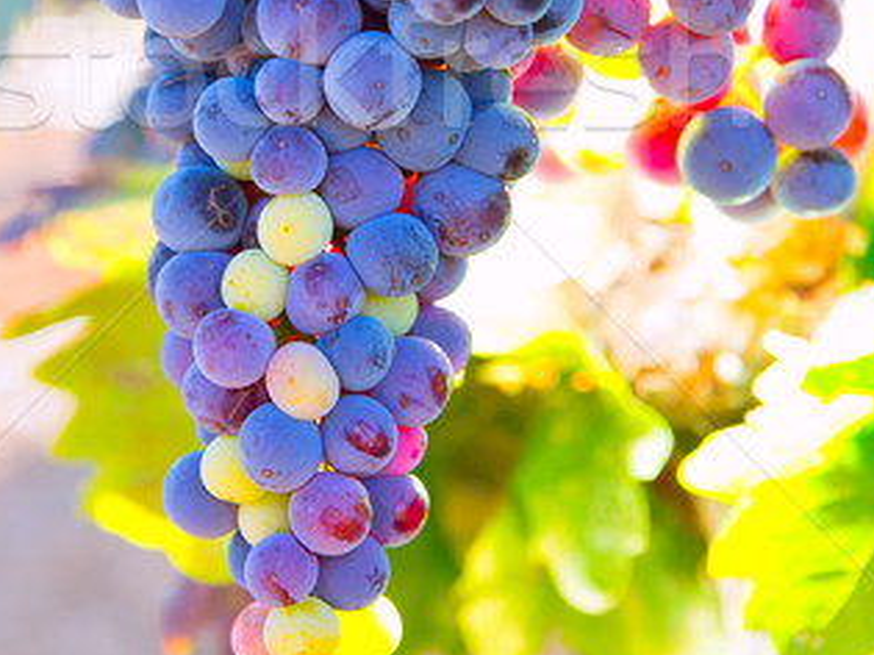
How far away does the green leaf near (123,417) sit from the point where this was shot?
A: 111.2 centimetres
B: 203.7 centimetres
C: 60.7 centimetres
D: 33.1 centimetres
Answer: D
